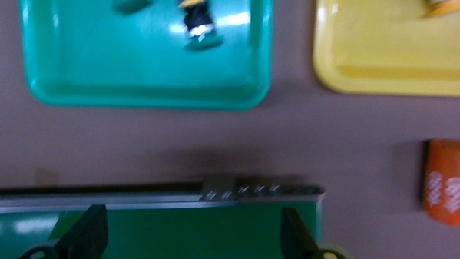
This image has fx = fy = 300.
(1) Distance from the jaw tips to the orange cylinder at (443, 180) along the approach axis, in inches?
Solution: 5.2 inches
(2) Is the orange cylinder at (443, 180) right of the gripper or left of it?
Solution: Right
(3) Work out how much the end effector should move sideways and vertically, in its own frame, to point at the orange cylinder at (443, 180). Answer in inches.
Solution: Right: 9.6 inches / down: 1.2 inches
